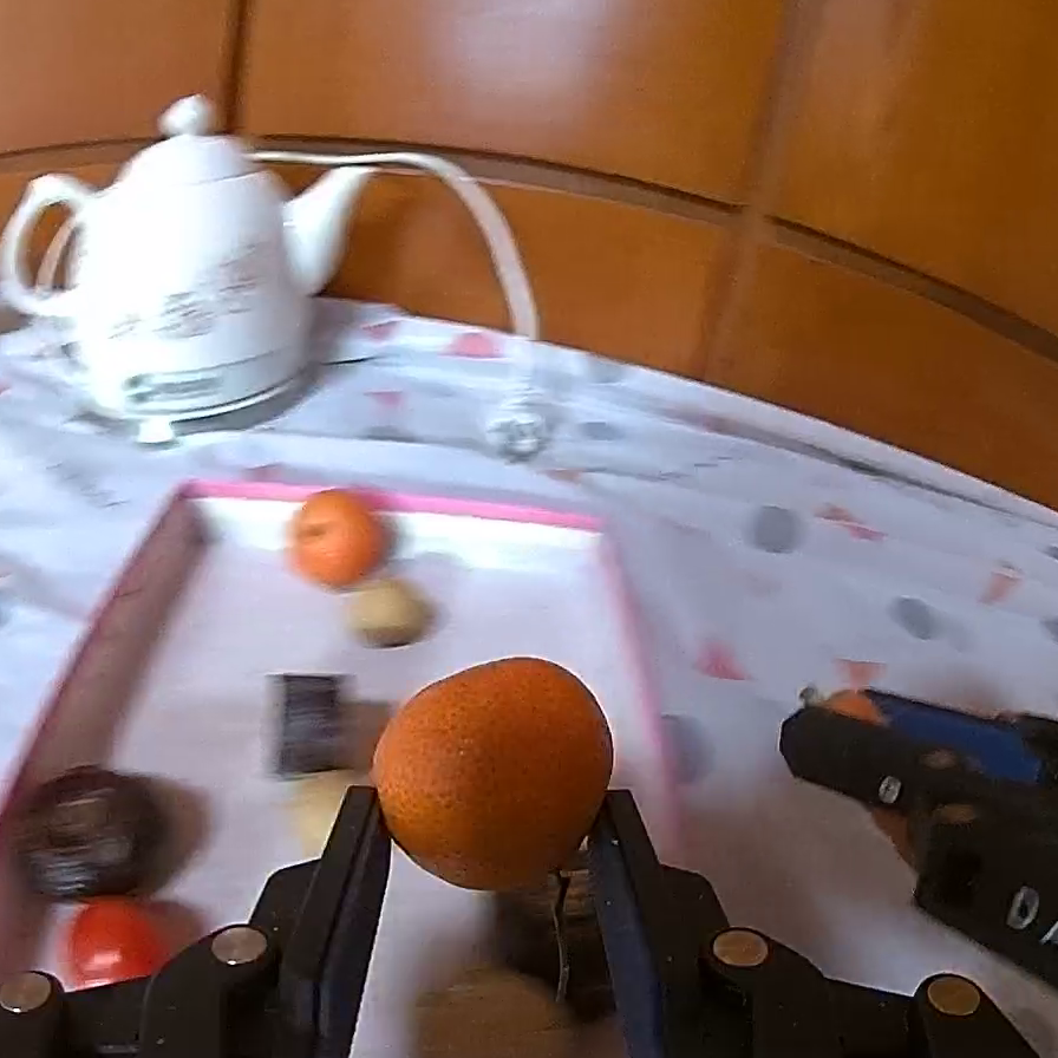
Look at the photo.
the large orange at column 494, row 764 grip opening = 0.04 m.
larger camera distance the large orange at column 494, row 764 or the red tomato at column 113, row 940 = The red tomato.
